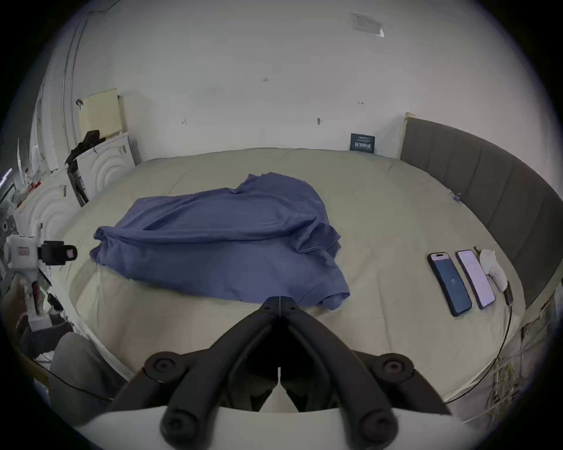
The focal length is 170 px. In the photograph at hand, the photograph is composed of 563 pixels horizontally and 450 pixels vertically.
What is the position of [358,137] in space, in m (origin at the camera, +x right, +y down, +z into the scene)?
(0.513, -0.589, 0.938)

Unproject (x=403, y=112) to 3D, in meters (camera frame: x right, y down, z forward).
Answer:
(0.823, -0.769, 0.754)

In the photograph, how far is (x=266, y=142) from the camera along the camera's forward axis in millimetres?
1031

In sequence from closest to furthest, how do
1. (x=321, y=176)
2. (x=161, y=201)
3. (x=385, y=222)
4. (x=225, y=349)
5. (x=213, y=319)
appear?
(x=225, y=349) → (x=213, y=319) → (x=385, y=222) → (x=161, y=201) → (x=321, y=176)

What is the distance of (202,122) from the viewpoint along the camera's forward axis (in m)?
0.957

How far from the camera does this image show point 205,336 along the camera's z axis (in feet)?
0.579

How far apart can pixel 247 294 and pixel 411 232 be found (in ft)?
1.246

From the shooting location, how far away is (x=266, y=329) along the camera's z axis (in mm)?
72

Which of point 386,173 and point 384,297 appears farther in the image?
point 386,173

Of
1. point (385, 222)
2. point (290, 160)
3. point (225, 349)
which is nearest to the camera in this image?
point (225, 349)

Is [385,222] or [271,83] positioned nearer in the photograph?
[385,222]

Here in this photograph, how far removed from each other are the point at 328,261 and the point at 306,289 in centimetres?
5.4

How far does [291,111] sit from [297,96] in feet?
0.370

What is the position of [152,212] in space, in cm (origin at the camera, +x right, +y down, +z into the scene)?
(-38.1, -3.7, 39.3)

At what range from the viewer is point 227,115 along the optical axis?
0.926 metres

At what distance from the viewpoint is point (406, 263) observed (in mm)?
258

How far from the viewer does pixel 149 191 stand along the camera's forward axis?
53.8cm

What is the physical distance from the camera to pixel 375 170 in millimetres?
638

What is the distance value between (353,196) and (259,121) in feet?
2.787

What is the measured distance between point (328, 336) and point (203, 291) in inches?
8.30

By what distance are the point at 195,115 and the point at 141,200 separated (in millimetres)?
840

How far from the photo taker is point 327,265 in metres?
0.232

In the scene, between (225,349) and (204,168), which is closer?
(225,349)
